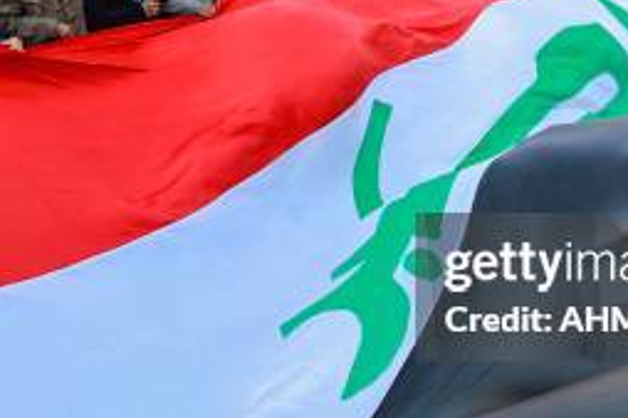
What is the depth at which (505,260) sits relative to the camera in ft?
8.72

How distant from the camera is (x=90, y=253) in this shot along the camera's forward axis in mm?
2558

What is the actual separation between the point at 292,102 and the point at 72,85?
881 mm

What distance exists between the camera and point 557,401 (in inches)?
68.4

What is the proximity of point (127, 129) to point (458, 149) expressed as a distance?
139 cm

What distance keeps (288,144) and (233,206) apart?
1.28ft

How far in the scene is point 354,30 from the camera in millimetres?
3685

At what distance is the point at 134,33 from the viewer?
3681 mm

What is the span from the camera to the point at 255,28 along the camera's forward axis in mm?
3564

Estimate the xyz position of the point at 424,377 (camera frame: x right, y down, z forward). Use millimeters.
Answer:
(322, 488, 2479)

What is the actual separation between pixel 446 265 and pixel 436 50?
1.45 meters

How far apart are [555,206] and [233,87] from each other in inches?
52.8

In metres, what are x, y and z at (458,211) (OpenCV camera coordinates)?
(0.54, 0.00, 3.10)

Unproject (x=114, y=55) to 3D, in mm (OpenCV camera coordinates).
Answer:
(-892, -688, 3512)

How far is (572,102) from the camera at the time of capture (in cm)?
389

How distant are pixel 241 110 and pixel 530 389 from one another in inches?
58.9

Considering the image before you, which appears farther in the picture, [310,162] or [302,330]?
[310,162]

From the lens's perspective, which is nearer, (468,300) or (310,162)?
(468,300)

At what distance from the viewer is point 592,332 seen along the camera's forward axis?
2309mm

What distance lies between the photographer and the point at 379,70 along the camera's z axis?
11.8 ft

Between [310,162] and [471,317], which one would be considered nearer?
[471,317]
